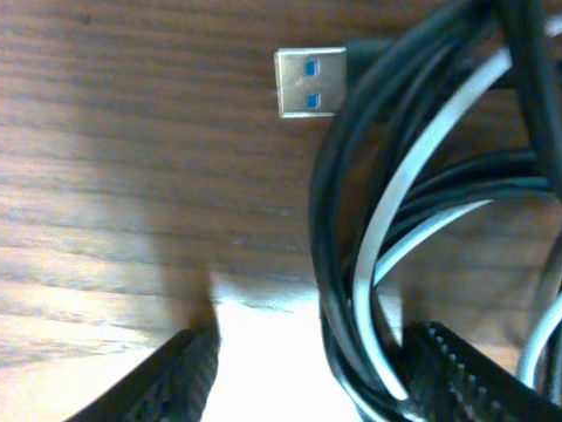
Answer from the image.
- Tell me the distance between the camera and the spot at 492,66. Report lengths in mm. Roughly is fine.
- Roughly 61 millimetres from the viewpoint.
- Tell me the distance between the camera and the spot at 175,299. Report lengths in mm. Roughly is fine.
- Roughly 94 millimetres from the viewpoint.
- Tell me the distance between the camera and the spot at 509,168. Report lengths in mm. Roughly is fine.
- Roughly 71 millimetres from the viewpoint.
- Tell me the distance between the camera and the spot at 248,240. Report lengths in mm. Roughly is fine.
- Roughly 87 millimetres from the viewpoint.
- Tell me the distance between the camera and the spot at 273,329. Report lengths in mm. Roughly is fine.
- Roughly 95 millimetres from the viewpoint.
